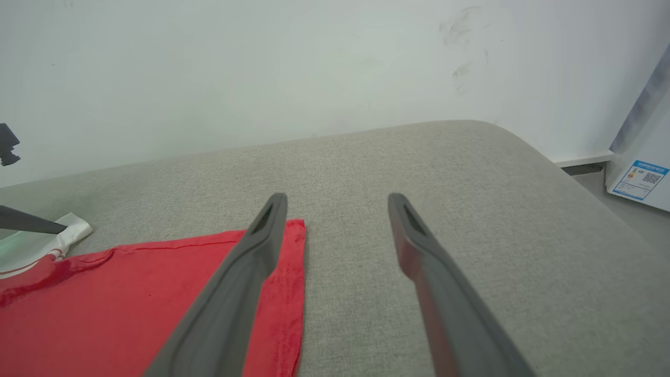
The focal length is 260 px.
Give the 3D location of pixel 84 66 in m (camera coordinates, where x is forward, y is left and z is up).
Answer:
(0.498, 0.514, 0.243)

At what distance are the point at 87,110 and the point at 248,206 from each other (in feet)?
1.853

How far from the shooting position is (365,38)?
0.509 meters

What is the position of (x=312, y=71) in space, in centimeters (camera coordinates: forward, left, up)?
(54.0, 4.6, 24.0)

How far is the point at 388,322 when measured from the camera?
0.184m

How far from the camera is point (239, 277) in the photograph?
68 millimetres

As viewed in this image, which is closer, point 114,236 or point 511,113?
point 114,236

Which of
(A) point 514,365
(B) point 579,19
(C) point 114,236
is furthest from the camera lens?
(B) point 579,19

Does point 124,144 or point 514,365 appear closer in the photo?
point 514,365

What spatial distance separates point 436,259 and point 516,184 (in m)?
0.278

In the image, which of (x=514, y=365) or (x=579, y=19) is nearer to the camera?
(x=514, y=365)

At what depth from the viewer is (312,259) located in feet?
0.746

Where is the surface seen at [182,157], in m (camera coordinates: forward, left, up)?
(0.429, 0.257, 0.046)

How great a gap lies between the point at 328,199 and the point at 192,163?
0.837 ft

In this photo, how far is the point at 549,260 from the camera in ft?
0.688

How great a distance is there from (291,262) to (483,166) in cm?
26.0

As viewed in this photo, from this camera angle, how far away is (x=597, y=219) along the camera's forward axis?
9.54 inches

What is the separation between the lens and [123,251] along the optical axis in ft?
0.832

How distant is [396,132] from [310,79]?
0.813ft

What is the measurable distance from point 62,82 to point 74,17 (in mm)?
152

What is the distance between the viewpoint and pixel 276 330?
18.4cm

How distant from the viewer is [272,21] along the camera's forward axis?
18.87 inches

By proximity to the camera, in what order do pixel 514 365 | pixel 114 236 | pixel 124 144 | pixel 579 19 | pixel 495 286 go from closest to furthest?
pixel 514 365
pixel 495 286
pixel 114 236
pixel 579 19
pixel 124 144
